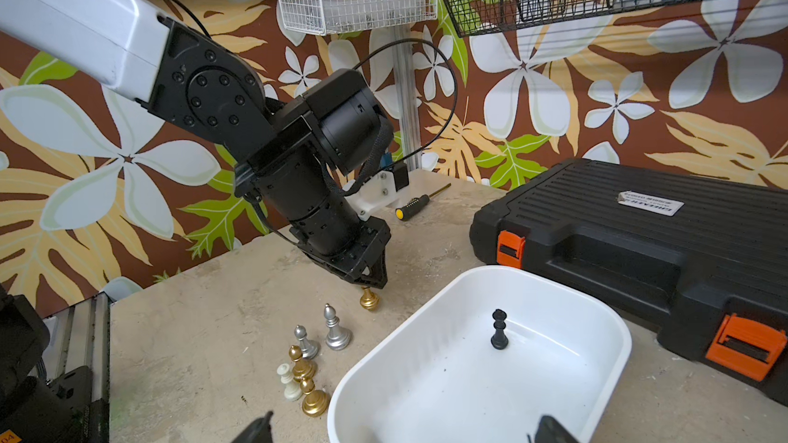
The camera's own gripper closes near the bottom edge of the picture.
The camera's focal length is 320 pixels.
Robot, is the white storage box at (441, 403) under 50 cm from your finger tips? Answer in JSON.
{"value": true}
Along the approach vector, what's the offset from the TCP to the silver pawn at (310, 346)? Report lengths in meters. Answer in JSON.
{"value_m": 0.227}
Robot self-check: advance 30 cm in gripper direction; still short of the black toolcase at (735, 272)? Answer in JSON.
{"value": false}
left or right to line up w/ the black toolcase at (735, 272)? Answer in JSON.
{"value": "right"}
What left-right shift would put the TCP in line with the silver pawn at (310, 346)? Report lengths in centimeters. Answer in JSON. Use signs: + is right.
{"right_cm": -10.9}
